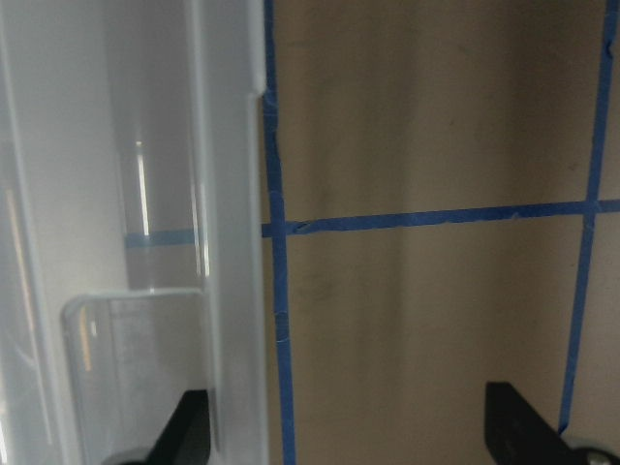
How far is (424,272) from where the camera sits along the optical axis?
335 mm

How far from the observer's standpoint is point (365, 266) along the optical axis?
327 mm

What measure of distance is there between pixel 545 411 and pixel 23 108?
450 mm

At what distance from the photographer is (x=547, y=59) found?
309 millimetres

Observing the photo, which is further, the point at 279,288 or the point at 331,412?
the point at 331,412

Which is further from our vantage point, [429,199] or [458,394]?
[458,394]

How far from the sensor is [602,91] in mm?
320

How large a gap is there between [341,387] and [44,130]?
0.891 feet

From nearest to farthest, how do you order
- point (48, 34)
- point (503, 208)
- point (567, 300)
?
point (48, 34)
point (503, 208)
point (567, 300)

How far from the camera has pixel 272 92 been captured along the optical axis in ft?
0.95

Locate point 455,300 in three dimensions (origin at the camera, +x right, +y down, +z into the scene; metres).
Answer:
(0.110, 0.052, 0.344)

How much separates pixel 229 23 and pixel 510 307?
28.8 cm

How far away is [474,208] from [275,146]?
150 mm

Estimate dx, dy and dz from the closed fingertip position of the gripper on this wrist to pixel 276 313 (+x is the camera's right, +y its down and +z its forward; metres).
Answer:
(-0.037, 0.001, 0.166)

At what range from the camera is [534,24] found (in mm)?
302

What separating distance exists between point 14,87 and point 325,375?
28.2 cm

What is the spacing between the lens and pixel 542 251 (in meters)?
0.34

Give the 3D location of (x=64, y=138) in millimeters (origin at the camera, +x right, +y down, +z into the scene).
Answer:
(-153, -59, 278)

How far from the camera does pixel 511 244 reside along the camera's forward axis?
33.9 centimetres

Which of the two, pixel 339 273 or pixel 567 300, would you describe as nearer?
pixel 339 273

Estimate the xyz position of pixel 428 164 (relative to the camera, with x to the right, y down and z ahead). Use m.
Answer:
(0.082, -0.048, 0.315)

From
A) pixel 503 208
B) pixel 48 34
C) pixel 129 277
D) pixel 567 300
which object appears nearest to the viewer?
pixel 48 34

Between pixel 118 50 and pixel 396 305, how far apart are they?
0.830ft

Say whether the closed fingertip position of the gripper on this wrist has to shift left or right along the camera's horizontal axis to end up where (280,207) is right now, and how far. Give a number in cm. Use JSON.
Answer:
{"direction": "left", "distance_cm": 3.3}

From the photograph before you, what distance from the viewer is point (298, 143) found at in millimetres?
299

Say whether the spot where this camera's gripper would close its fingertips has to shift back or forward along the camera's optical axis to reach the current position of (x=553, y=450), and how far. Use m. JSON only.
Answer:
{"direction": "back", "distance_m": 0.051}

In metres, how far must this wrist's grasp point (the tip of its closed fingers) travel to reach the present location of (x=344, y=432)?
0.22
